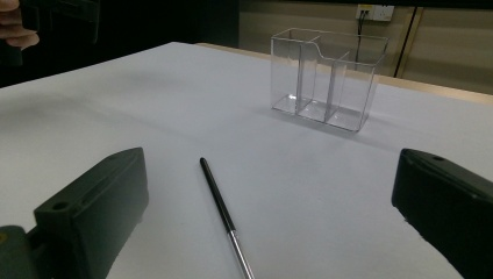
The estimated width of the organizer is 12.8 cm.
Measured point to point, the pen at (x=218, y=199) and the organizer at (x=326, y=63) are 19.5 cm apart.
The z-distance from the camera to the organizer is 29.0 cm.
